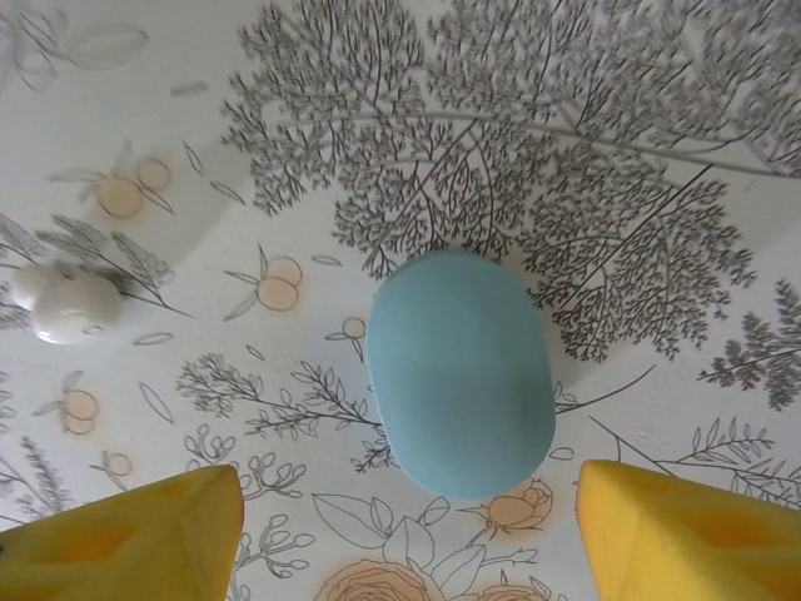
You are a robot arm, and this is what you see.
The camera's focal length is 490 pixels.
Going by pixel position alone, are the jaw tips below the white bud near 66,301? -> yes
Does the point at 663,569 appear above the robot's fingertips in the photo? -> no
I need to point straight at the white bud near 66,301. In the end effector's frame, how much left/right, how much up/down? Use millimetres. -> left: 84mm / up: 21mm
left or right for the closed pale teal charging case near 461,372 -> right
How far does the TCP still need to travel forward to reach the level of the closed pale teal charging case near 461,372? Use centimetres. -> 2.3cm
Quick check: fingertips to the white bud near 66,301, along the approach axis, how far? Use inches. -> 1.5in
